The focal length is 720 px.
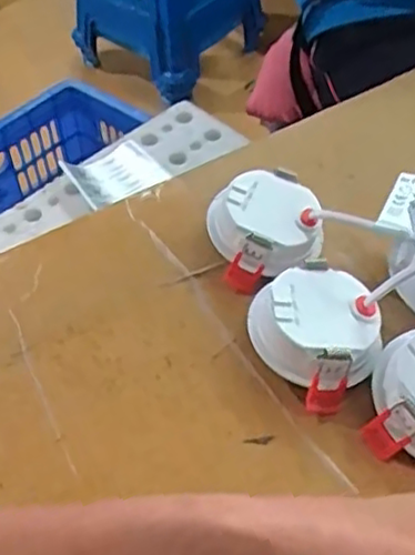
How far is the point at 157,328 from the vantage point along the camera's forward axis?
41.4 centimetres

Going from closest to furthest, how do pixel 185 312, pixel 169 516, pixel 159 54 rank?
pixel 169 516 → pixel 185 312 → pixel 159 54

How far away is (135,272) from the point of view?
1.438 ft

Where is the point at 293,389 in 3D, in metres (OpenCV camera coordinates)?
(0.045, 0.058, 0.387)

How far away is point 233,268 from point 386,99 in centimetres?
20.6

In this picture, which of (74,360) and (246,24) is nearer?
(74,360)

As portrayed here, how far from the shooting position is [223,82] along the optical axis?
193.7 centimetres

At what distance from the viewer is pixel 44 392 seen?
39.2cm

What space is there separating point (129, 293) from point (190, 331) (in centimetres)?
4.4

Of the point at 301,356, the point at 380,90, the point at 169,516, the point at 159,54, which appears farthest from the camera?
the point at 159,54

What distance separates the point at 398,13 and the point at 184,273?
0.61 m

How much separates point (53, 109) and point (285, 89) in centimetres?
41.2

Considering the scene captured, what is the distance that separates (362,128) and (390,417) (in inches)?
9.30

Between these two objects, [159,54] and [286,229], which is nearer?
[286,229]

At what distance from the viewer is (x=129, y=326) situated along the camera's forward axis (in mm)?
414

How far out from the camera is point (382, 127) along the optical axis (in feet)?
1.70

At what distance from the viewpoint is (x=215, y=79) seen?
1.93 meters

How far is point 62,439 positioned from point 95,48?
178.9 cm

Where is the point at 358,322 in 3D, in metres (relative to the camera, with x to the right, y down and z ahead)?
(0.079, 0.023, 0.385)

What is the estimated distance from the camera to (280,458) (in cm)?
37.0

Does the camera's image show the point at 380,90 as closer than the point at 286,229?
No

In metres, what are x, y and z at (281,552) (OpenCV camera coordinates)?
(0.027, 0.100, 0.274)

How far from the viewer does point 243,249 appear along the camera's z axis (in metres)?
0.42
